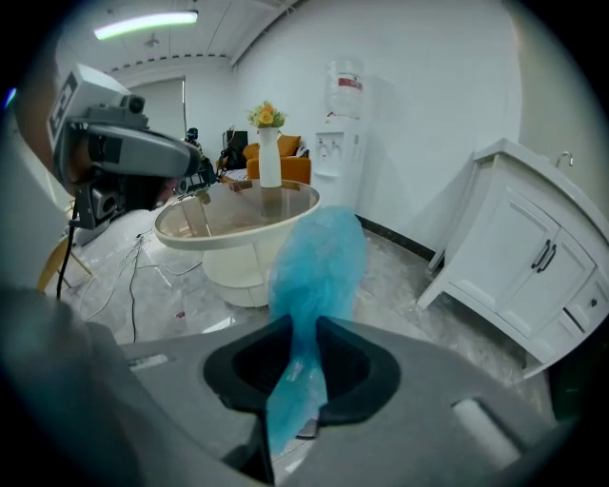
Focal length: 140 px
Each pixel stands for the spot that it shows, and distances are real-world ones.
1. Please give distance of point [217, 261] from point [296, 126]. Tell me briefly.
My estimate is 169.0 cm.
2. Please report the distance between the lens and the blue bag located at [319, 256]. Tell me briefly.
It's 10.4 cm away.
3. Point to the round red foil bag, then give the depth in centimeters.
No round red foil bag in view, so I can't say.
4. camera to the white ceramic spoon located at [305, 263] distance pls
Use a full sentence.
I'd need a view that shows the white ceramic spoon, and this one doesn't.
